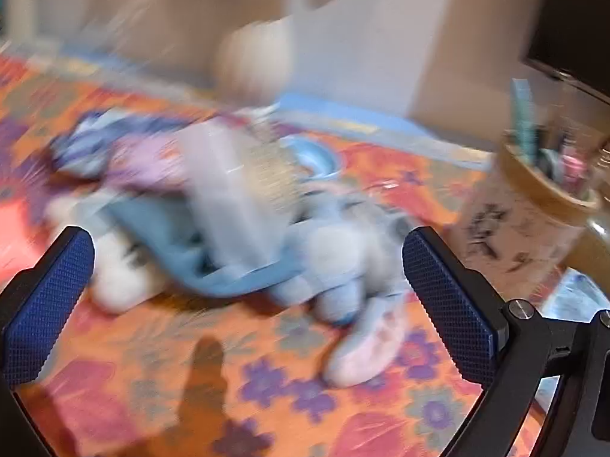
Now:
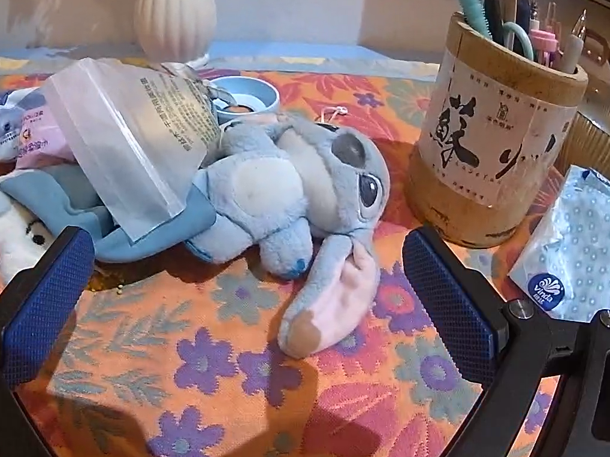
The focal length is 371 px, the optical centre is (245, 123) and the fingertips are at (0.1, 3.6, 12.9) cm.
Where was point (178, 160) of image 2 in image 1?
[276, 222]
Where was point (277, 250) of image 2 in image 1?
[332, 302]
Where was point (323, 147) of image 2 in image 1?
[380, 226]
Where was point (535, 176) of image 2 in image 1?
[539, 275]
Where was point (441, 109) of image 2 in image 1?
[476, 210]
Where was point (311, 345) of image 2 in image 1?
[348, 380]
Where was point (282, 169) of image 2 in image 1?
[348, 240]
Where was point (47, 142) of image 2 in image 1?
[139, 173]
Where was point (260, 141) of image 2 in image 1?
[332, 212]
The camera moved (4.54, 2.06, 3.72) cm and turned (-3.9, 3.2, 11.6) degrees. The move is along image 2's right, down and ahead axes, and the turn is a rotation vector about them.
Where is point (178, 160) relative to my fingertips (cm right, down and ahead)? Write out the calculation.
Same point in image 1: (276, 222)
Lens distortion: small
Without the rotation = (276, 222) rotated by (3.9, -3.2, -11.6) degrees = (271, 189)
Shift in x = 271 - 178 = 93 px
Pixels from centre = 271 - 245 = 26 px
Depth = (focal length · move right - pixels from centre · move ahead) / shift = (371 · 4.54 - 26 · 3.72) / 93 = (1684.34 - 96.72) / 93 = 1587.62 / 93 = 17.1 cm
Right of the camera = (x - centre x) · depth / focal length = (178 - 245) · 17.1 / 371 = -3.1 cm
Down from the camera = (y - centre y) · depth / focal length = (160 - 123) · 17.1 / 371 = 1.7 cm
Offset = (right, down, depth) - fingertips = (-3.1, 1.7, 17.1) - (0.1, 3.6, 12.9) = (-3.2, -1.9, 4.2) cm
Would the fingertips close on that exact spot? no
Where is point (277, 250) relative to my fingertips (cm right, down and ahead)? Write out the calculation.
Same point in image 1: (332, 302)
Lens distortion: too large to triangulate
Estimated depth ≈ 17.1 cm
Right of the camera ≈ 1.5 cm
Down from the camera ≈ 6.1 cm
Offset = (right, down, depth) - fingertips = (1.5, 6.1, 17.1) - (0.1, 3.6, 12.9) = (1.4, 2.5, 4.2) cm
Would the fingertips close on that exact spot? no
